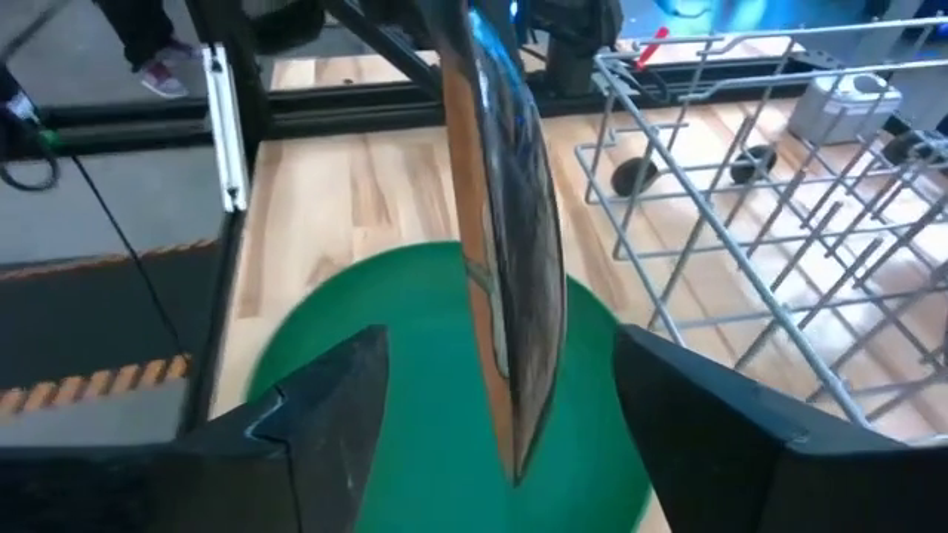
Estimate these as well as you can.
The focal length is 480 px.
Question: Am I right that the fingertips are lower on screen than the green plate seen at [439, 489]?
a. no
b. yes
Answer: a

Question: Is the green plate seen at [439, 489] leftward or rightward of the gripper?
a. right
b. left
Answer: b

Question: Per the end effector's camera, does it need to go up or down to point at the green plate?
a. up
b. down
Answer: b

